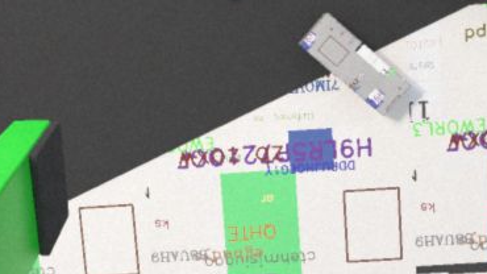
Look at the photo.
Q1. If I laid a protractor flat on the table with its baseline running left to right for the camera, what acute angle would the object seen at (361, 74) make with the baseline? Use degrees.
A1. ~41 deg

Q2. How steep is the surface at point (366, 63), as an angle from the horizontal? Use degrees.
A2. ~0 deg

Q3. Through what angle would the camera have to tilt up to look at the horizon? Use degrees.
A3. ~80 deg

